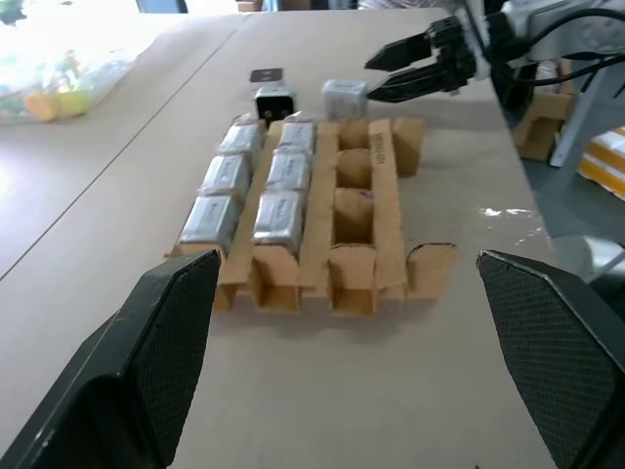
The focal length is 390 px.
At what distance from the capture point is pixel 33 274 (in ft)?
0.865

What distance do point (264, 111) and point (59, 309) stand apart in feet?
0.813

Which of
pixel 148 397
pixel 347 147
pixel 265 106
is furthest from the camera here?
pixel 265 106

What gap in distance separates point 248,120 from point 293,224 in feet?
0.445

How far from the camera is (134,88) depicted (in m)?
0.495

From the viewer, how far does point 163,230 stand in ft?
0.960

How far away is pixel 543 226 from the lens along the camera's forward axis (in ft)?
0.876

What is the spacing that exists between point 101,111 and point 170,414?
1.574ft

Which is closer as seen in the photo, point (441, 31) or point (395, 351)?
point (395, 351)

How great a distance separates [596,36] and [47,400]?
1.480 feet

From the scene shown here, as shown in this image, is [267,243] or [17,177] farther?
[17,177]

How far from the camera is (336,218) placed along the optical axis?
25.6 centimetres

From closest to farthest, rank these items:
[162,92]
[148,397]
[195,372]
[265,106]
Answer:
[148,397] → [195,372] → [265,106] → [162,92]

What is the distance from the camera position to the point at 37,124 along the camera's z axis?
43.9 centimetres

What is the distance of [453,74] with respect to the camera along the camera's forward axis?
353mm

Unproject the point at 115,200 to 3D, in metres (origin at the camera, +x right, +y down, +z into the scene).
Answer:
(-0.166, -0.032, 0.323)

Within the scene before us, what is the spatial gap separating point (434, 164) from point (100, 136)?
1.123 ft

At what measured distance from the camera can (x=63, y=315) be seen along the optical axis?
236 millimetres

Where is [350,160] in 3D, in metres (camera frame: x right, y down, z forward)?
(0.027, -0.058, 0.285)

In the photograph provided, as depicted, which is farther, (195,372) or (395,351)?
(395,351)

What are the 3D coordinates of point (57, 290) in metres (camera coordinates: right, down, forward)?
(-0.168, 0.034, 0.252)

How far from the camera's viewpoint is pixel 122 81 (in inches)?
20.20

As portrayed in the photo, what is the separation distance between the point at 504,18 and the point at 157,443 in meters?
0.412
